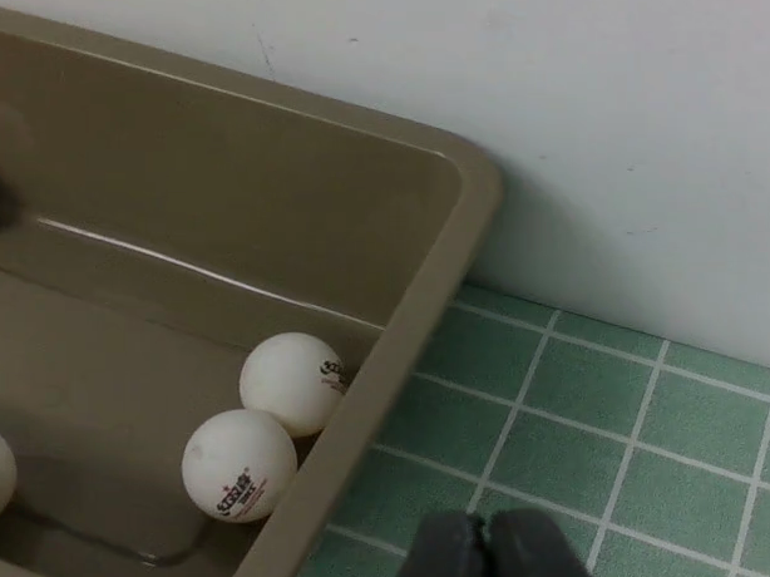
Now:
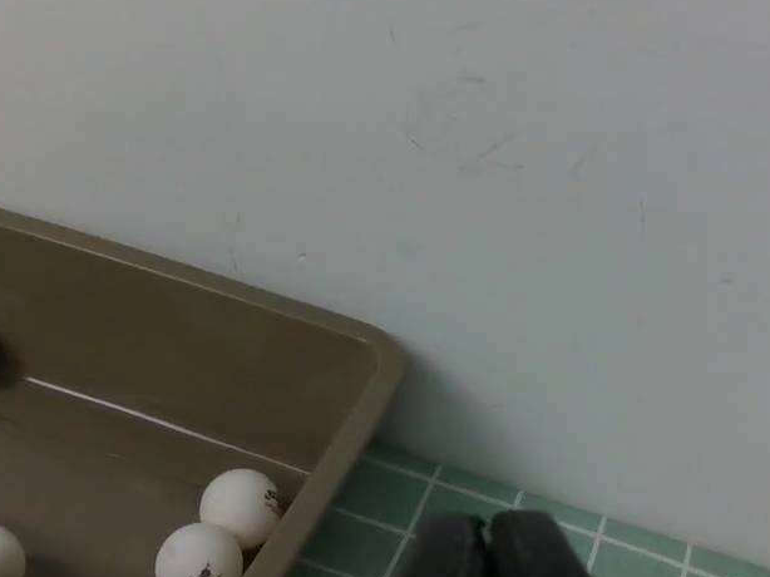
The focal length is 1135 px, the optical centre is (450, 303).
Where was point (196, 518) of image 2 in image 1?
[235, 402]
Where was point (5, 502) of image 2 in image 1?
[1, 379]
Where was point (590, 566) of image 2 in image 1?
[765, 443]
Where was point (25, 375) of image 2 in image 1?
[26, 212]
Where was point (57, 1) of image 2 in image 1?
out of view
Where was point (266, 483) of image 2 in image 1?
[324, 352]
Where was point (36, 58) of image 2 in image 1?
out of view
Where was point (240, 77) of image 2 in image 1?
out of view
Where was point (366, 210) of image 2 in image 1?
out of view
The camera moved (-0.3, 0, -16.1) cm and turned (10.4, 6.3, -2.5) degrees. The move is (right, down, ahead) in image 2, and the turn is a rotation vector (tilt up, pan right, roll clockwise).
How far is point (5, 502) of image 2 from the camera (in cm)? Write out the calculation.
In image 1: (1, 379)
Lens distortion: small
Without the rotation = (1, 379) rotated by (-10.4, -6.3, 2.5) degrees = (-174, 576)
Disparity in x = -174 - 5 = -179 px
Pixels from centre = -174 - 450 = -624 px
Depth = (focal length * move right - pixels from centre * move ahead) / disparity = (1135 * (-0.3) - (-624) * (-16.1)) / (-179) = (-340.5 - 10046.4) / (-179) = -10386.9 / (-179) = 58.0 cm
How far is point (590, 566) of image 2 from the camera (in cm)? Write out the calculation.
In image 1: (765, 443)
Lens distortion: small
Without the rotation = (765, 443) rotated by (-10.4, -6.3, 2.5) degrees = (633, 665)
Disparity in y = 665 - 566 = 99 px
Pixels from centre = 665 - 303 = 362 px
Depth = (focal length * move down - pixels from centre * move ahead) / disparity = (1135 * 0 - 362 * (-16.1)) / 99 = (0 - (-5828.2)) / 99 = 5828.2 / 99 = 58.9 cm
